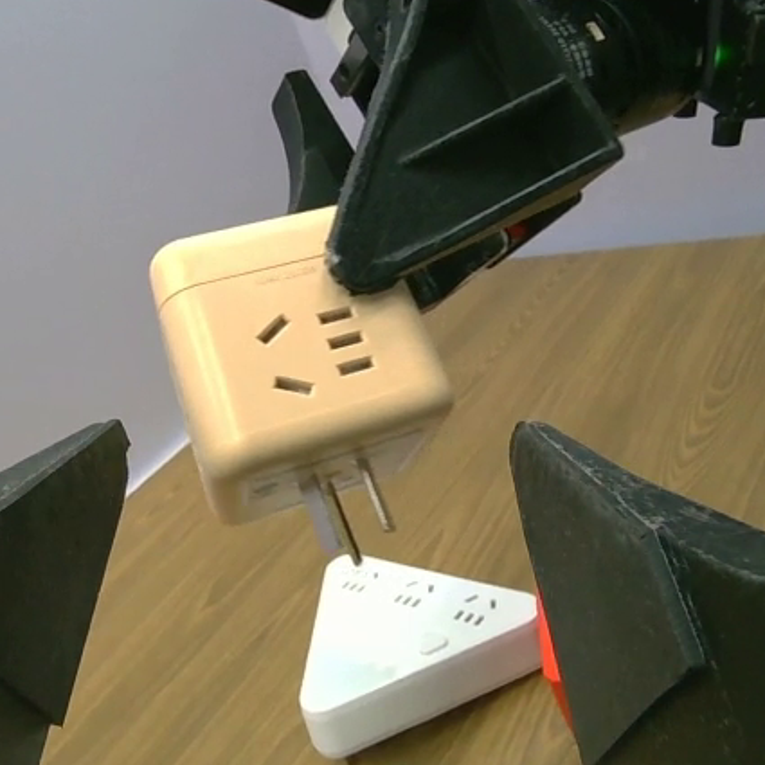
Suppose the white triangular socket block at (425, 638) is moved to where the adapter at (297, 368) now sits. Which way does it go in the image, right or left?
left
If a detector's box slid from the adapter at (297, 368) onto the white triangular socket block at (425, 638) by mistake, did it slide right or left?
right
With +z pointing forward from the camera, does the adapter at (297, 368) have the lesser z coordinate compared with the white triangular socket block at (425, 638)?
yes
